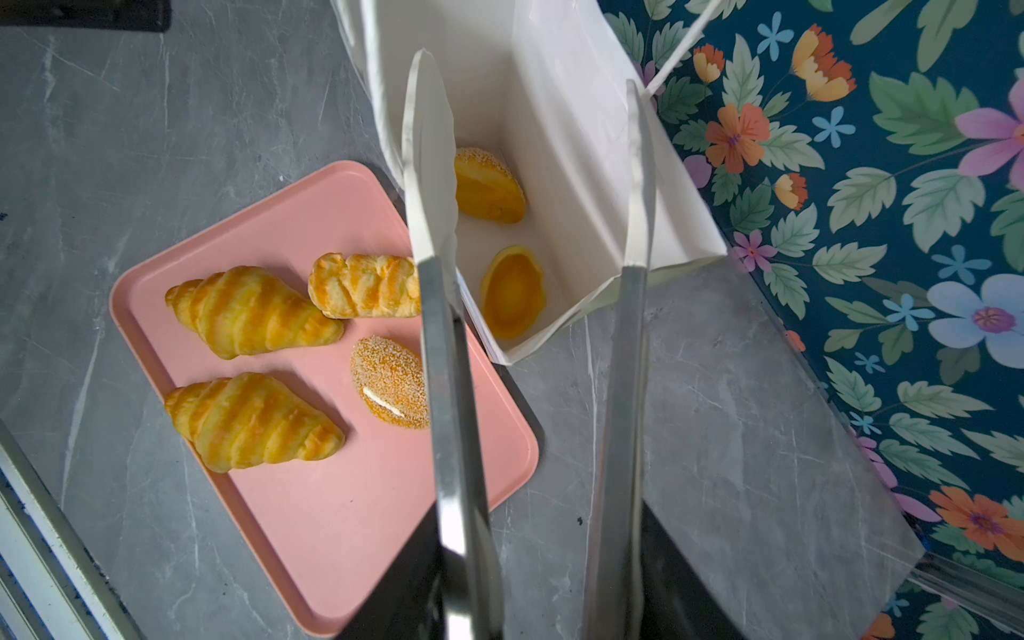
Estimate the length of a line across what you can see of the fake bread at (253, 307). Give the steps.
Actual size: about 7.8 cm
Opposite edges: (247, 266), (260, 353)
Size in the image = sqrt((260 - 247)^2 + (353 - 266)^2) = 88 px
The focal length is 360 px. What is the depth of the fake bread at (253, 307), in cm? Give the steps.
Distance = focal length * actual size / size in the image = 360 * 7.8 / 88 = 31.9 cm
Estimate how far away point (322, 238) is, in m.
0.384
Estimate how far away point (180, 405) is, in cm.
31.8
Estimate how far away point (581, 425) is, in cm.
41.2
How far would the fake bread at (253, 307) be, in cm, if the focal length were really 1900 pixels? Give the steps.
Distance = focal length * actual size / size in the image = 1900 * 7.8 / 88 = 168.4 cm
